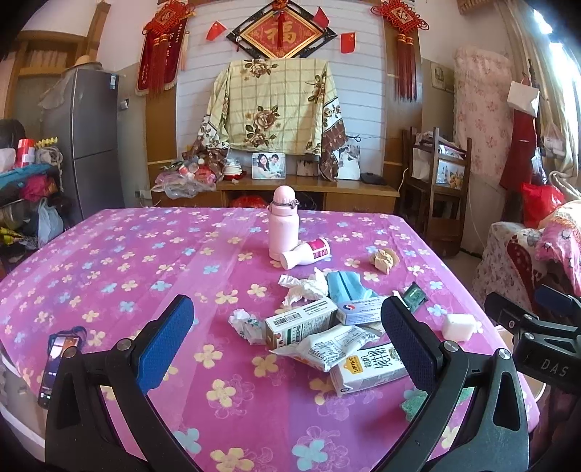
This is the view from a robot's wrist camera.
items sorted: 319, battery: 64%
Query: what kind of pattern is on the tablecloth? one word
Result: floral
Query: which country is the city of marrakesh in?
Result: marrakesh is in morocco.
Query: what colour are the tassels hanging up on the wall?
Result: mostly red
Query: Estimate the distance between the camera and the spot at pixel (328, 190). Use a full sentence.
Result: The camera is separated from the spot at pixel (328, 190) by 4.9 ft.
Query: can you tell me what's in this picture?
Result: a cluttered room with a big cloth-covered table holding a pile of boxes, wrappers and bottles, with black and blue gripper arms in the foreground and red decorations on the wall behind.
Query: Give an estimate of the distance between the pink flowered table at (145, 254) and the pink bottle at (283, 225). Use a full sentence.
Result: Between the pink flowered table at (145, 254) and the pink bottle at (283, 225), the distance is 1.3 ft.
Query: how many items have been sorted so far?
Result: 319 items have been sorted so far.
